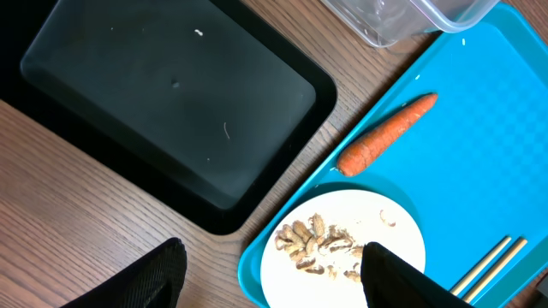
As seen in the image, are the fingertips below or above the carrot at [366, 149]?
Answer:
In the image, the fingertips are below the carrot at [366, 149].
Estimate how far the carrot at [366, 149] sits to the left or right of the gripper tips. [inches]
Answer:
Close to 3.6 inches right.
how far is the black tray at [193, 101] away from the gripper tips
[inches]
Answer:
Estimated at 8.6 inches.
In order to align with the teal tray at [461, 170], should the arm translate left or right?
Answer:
Right!
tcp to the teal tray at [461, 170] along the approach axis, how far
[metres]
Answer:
Close to 0.209 metres.
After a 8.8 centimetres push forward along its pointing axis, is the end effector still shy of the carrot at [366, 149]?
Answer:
yep
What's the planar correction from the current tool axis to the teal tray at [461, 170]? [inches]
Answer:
Shift 8.5 inches right and 3.4 inches down.
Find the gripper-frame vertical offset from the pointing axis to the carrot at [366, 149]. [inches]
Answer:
It's 1.8 inches down in the gripper's frame.
